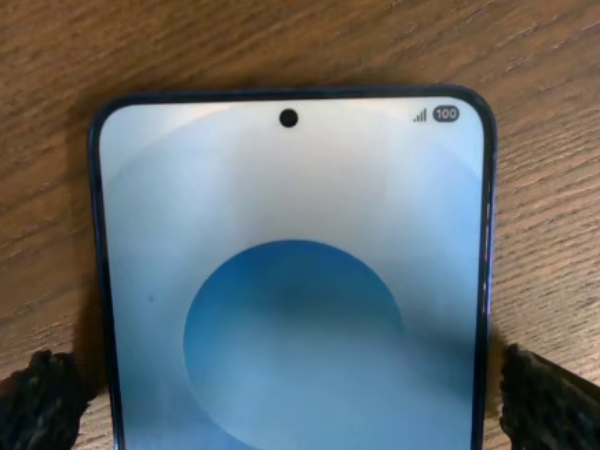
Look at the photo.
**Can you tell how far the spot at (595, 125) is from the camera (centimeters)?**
~9.3 centimeters.

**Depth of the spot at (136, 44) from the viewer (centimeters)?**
~9.1 centimeters.

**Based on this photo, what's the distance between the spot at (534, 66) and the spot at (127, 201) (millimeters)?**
~87 millimeters.

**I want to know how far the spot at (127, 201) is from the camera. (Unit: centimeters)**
~8.8 centimeters.

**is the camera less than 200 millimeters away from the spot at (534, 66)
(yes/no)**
Yes.

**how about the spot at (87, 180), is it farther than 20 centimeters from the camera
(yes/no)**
No.

